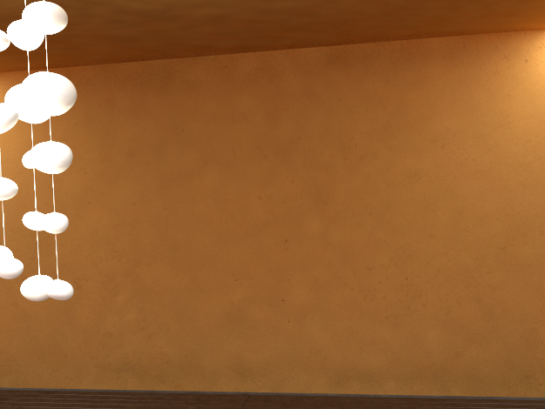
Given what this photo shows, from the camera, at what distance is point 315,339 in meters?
6.76

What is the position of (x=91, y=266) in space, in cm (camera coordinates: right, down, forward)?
(-167, 58, 703)

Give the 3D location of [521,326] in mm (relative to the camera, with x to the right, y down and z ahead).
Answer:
(2049, 1013, 6530)

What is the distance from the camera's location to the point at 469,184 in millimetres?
6562

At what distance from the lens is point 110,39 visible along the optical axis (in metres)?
5.91

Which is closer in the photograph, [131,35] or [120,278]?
[131,35]

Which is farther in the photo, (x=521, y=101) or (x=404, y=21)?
(x=521, y=101)

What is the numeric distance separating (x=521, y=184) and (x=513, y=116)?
56 centimetres

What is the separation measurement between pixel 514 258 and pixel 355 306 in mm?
1349

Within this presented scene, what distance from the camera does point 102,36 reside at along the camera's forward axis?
18.9 ft

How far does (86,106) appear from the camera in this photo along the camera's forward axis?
276 inches

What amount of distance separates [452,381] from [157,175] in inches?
123

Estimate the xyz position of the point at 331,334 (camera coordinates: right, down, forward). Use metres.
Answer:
(0.51, 1.13, 6.74)

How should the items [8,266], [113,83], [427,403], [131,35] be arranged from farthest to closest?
[113,83], [427,403], [131,35], [8,266]

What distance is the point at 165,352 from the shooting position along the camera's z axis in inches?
274

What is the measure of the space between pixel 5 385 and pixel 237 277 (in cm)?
252

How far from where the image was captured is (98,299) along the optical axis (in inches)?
277

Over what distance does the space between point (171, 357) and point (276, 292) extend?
1139 millimetres

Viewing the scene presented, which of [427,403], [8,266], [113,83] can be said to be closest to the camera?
[8,266]

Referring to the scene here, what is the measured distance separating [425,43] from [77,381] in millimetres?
4328

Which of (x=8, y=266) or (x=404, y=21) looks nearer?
(x=8, y=266)

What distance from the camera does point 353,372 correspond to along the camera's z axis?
6.73 m

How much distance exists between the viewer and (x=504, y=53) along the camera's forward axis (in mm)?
6502
